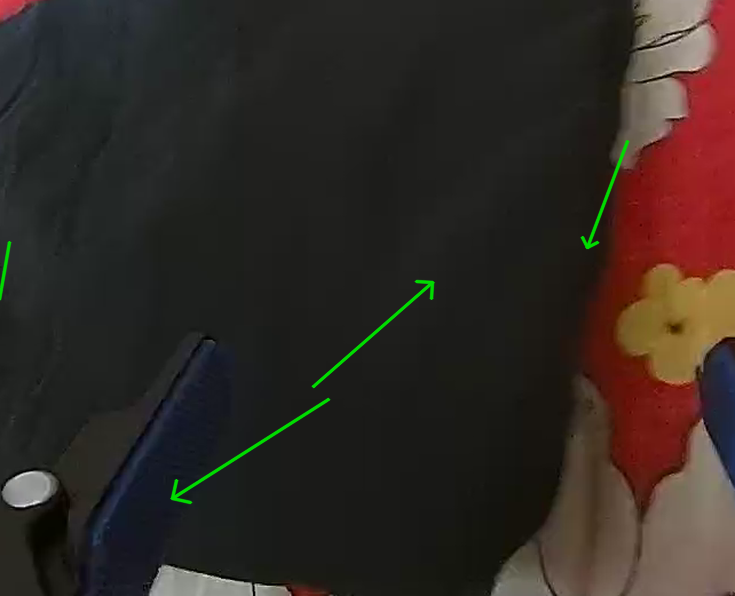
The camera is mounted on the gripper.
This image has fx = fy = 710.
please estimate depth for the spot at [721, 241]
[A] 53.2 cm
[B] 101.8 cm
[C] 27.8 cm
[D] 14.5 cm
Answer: D
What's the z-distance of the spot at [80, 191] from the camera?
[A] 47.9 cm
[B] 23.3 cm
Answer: B
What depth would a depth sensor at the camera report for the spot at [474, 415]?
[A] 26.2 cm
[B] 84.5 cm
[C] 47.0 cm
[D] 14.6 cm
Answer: D
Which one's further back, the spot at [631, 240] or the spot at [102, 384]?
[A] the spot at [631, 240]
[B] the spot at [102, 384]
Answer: B
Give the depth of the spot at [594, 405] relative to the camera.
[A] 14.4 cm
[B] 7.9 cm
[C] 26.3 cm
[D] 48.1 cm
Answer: A
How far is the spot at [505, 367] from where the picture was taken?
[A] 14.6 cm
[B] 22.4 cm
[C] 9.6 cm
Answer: A
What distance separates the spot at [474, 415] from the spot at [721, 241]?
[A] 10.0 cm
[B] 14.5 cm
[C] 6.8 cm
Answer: C
